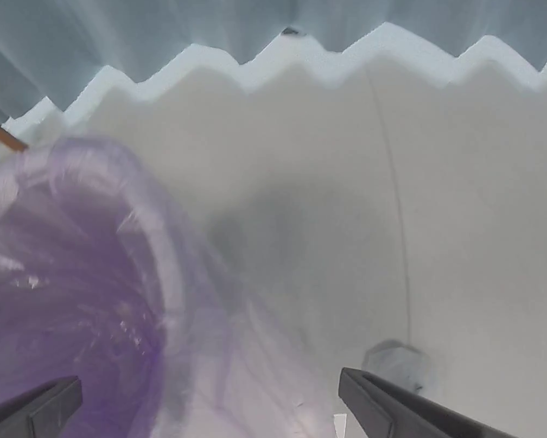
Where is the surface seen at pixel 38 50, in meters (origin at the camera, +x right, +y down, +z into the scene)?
(-0.406, -0.324, 0.357)

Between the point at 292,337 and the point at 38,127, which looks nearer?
the point at 292,337

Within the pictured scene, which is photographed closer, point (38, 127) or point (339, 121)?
point (339, 121)

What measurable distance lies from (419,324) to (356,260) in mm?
98

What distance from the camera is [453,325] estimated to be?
276mm

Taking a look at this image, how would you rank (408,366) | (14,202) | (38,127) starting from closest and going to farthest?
(14,202), (408,366), (38,127)

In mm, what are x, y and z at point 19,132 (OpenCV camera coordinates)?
(-599, -230, 496)

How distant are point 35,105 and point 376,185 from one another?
754 mm

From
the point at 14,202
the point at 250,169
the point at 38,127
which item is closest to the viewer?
the point at 14,202

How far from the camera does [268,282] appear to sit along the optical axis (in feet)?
1.033

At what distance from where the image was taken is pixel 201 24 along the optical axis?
44.1cm

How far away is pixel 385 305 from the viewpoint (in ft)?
0.960

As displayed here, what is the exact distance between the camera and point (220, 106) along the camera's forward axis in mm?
423

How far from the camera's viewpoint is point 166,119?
1.406ft

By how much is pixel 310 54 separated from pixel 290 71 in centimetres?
5.5

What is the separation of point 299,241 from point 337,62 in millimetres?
307

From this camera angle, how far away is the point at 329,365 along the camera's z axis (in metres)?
0.276

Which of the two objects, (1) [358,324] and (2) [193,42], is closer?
(1) [358,324]

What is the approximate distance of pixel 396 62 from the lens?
1.383 feet

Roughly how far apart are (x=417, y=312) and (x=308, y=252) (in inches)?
5.38

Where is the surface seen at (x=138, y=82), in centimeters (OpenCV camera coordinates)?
(-24.9, -27.1, 47.5)

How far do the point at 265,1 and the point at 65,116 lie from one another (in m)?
0.454

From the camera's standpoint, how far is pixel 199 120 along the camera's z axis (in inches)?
16.44
